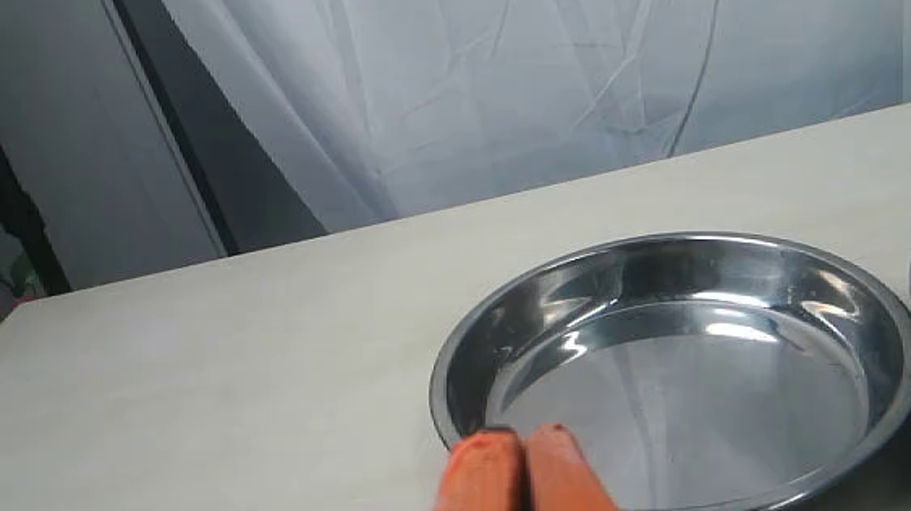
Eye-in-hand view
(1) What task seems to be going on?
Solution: The gripper seems to be near a shallow metal dish on a table, but the exact task isn't clear.
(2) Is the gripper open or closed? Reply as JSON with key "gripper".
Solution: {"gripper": "closed"}
(3) Work out how far the gripper fingertips are from the bowl @ (680, 380). Use a full sentence.
Solution: The separation between the fingertips and the bowl @ (680, 380) measures 30.9 centimeters.
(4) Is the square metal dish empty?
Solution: The metal dish is round, not square, and it looks empty.
